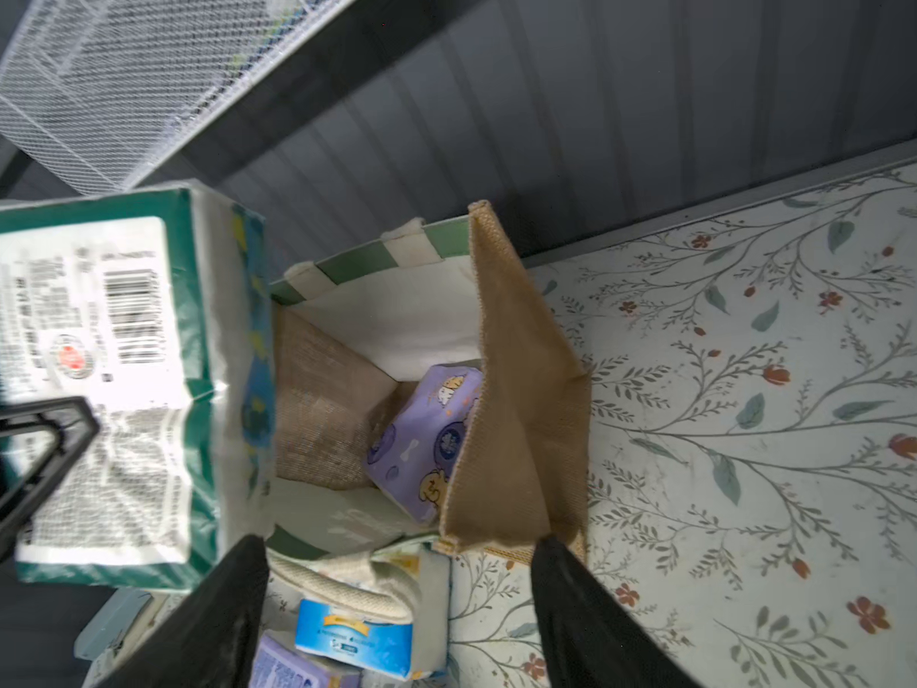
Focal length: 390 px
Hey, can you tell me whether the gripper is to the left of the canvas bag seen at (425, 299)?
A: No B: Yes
B: Yes

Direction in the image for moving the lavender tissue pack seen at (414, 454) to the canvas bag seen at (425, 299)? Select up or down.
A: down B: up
B: up

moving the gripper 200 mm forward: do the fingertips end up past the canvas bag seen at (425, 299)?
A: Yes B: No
B: No

